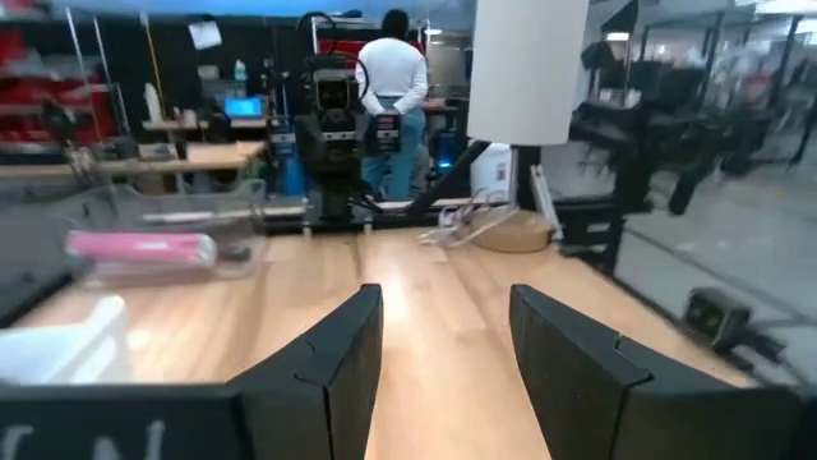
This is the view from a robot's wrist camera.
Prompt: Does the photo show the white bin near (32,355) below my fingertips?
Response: yes

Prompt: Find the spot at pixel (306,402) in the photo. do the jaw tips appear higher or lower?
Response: higher

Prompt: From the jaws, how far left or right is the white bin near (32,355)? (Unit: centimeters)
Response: left by 33.4 cm

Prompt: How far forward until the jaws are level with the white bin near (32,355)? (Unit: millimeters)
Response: 195 mm

